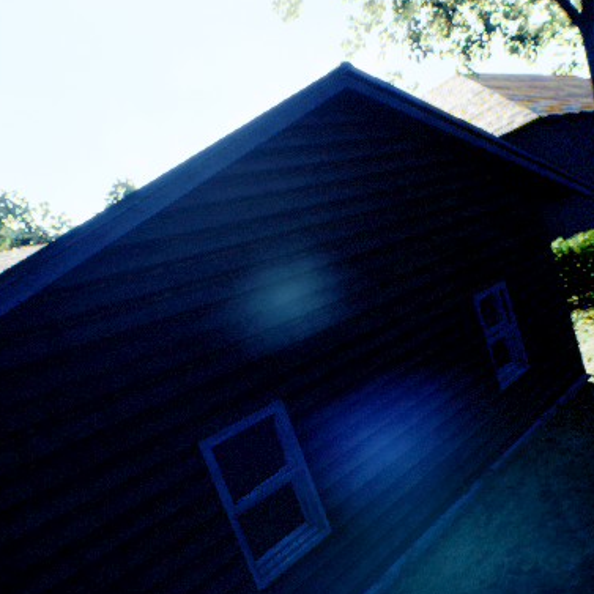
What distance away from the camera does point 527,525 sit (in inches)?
203

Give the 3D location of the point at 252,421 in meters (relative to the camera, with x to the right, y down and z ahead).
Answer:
(-0.44, 1.26, 4.99)

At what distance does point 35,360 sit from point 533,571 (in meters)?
4.72

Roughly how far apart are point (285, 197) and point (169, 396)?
8.54ft

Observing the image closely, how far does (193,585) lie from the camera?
14.0 ft

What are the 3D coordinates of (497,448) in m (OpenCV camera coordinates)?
(3.11, 2.35, 7.43)

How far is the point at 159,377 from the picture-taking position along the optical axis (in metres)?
4.54

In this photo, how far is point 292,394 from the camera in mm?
5351

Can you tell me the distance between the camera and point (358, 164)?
265 inches

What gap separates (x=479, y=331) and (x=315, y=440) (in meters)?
3.66

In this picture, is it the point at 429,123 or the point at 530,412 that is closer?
the point at 429,123

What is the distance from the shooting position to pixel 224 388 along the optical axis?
489 centimetres

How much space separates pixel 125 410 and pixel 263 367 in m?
1.46

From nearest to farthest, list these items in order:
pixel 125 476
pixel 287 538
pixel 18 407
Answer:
pixel 18 407 → pixel 125 476 → pixel 287 538

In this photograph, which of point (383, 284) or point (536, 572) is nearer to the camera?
point (536, 572)

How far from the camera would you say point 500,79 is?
2718 centimetres

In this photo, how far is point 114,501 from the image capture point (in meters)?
4.07

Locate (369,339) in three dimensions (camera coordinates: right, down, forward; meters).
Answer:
(0.90, 0.54, 6.22)

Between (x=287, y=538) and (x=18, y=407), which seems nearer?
(x=18, y=407)

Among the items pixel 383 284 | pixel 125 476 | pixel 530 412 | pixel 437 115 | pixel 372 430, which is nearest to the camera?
pixel 125 476

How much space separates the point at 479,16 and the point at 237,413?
20095 millimetres

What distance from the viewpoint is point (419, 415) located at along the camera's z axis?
6.51m

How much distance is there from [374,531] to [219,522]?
2.07m
